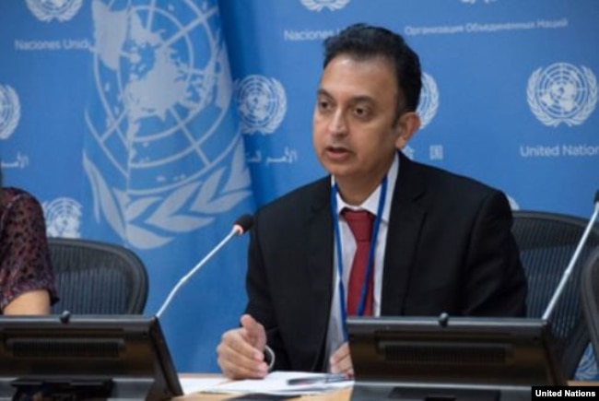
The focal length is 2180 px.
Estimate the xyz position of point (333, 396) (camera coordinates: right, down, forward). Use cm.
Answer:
(7, 42, 471)

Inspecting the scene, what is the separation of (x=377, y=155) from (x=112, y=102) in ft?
6.06

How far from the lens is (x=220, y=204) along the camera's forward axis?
7.57 metres

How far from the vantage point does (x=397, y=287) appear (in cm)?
580

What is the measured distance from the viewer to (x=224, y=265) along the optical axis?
7.57 metres

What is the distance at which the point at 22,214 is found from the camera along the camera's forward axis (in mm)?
6096

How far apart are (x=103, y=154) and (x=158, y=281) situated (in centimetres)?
55

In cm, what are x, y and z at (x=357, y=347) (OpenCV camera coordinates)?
(11, 29, 428)

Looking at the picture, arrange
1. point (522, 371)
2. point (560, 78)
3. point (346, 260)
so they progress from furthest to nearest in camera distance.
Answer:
point (560, 78) > point (346, 260) > point (522, 371)

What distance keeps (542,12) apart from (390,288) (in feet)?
6.48

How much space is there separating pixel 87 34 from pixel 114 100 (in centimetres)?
118

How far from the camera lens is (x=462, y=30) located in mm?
7566

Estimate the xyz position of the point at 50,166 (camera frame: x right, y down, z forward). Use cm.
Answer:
(-100, -14, 877)

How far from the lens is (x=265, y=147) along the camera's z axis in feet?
26.4

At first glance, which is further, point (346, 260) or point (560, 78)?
point (560, 78)

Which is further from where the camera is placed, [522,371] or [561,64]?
[561,64]

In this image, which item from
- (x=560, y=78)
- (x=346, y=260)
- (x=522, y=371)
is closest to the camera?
(x=522, y=371)

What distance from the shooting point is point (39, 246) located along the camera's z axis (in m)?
6.07

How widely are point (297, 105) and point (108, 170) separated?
756mm

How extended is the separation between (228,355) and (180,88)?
2256 mm

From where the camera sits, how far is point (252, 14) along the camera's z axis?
26.5 ft

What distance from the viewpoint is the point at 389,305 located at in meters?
5.77
